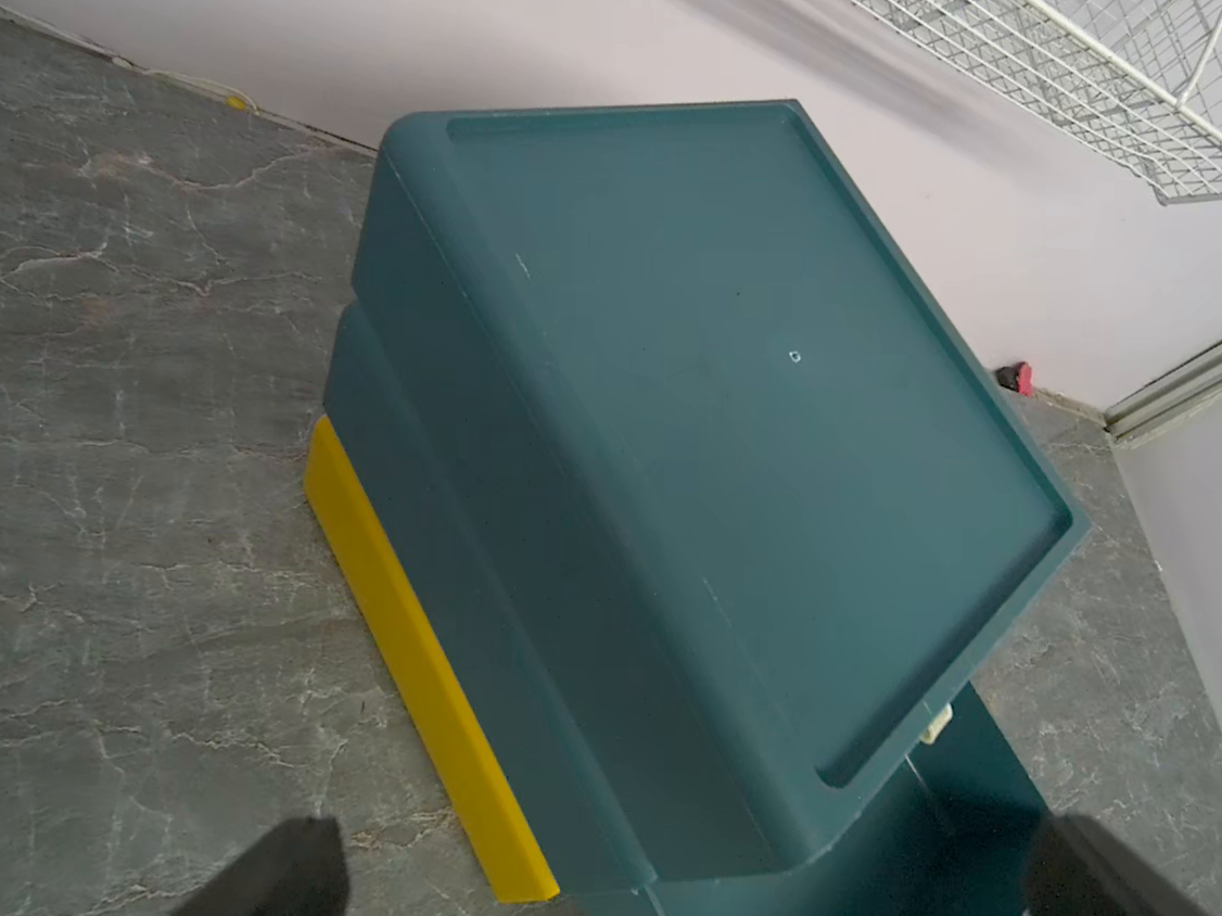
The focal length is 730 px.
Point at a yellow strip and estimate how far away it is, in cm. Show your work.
Location: (393, 610)
Opposite edges: (312, 444), (531, 901)
Span in the image = sqrt((531 - 312)**2 + (901 - 444)**2) = 507 px
Real span ~ 19.7 cm
Depth = focal length * real span / span in the image = 730 * 19.7 / 507 = 28.4 cm
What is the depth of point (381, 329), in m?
0.228
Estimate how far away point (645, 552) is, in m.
0.177
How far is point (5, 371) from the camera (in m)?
0.322
